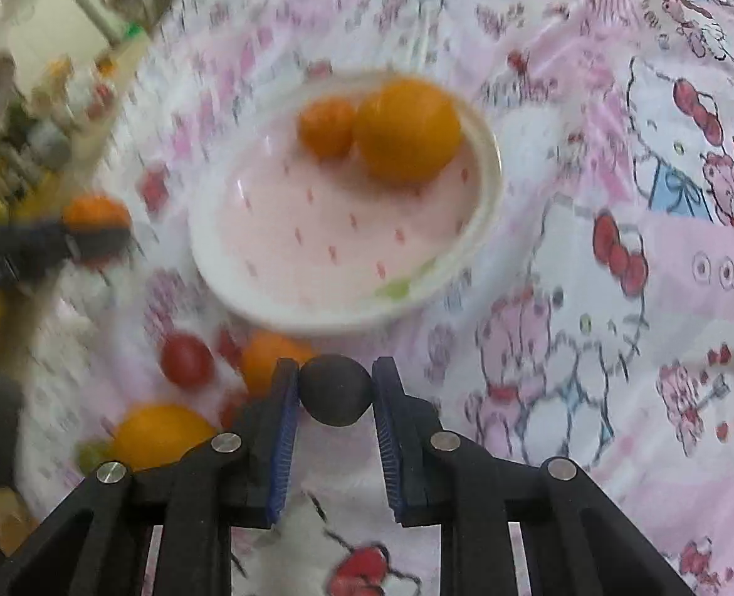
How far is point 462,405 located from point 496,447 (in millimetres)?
27

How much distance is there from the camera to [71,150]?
133.9 cm

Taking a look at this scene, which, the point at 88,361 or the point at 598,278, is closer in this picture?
the point at 598,278

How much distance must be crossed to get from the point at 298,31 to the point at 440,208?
0.27 metres

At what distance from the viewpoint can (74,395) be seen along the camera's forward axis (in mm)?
223

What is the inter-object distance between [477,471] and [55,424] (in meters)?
0.30

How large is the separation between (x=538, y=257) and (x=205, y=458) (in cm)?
17.5

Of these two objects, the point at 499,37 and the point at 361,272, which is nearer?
the point at 361,272

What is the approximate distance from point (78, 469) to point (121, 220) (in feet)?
0.61

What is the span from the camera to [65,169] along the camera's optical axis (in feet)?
4.24

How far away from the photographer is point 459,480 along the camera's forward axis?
6.9 cm

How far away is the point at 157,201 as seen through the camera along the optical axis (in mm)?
266

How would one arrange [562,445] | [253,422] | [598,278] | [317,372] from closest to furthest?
[253,422], [317,372], [562,445], [598,278]

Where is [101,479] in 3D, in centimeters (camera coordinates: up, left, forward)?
(-3.9, 5.4, 6.0)

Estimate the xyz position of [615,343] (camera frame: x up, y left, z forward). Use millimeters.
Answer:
(-26, -133, 176)

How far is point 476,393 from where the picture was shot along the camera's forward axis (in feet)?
0.57

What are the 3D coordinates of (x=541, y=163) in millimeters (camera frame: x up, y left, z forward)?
(78, -105, 203)

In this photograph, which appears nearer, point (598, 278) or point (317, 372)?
point (317, 372)

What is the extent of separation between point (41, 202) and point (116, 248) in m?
1.34

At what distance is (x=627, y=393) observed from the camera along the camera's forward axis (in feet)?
0.53

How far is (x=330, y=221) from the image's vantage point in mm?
244

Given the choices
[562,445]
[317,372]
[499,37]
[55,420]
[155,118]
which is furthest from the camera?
[155,118]

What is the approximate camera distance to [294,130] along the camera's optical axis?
0.28 m
